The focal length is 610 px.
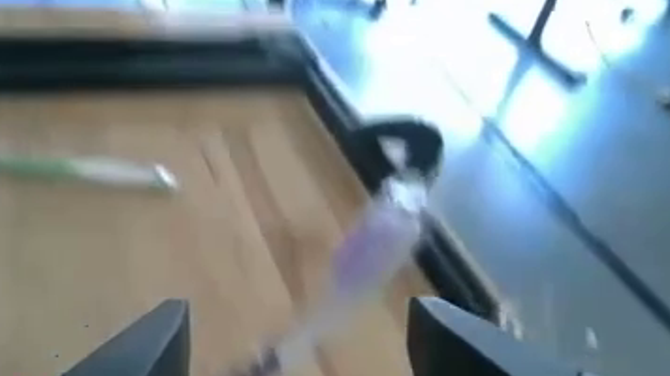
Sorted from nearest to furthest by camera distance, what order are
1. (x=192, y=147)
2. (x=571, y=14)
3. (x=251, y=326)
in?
1. (x=251, y=326)
2. (x=192, y=147)
3. (x=571, y=14)

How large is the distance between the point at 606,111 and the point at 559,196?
2.651ft

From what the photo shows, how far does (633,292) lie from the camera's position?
187.0 centimetres

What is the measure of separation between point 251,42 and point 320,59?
2.74 inches

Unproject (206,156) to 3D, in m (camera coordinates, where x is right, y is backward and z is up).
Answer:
(-0.099, -0.459, 0.024)

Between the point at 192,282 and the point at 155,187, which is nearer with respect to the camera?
the point at 192,282

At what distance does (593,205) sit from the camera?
219.4 cm

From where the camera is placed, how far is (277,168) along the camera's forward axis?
47.0 centimetres

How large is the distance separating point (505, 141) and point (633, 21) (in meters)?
1.946

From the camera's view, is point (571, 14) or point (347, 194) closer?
point (347, 194)

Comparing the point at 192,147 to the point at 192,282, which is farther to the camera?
the point at 192,147

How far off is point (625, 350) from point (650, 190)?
0.878 metres

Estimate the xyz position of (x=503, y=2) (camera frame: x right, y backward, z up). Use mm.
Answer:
(923, -3628, 1037)

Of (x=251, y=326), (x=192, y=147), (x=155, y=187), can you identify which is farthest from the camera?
(x=192, y=147)

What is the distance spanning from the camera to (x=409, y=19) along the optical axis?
3.223 meters

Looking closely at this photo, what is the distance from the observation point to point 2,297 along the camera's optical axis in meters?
0.313

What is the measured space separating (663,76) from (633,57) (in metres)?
0.199

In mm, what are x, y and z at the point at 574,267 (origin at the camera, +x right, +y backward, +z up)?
(697, -1903, -239)

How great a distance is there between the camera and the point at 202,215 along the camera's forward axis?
1.332 feet

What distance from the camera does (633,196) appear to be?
2.295m

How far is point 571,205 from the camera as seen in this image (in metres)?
2.166

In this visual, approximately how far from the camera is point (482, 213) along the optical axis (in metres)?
2.017

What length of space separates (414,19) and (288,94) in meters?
2.814
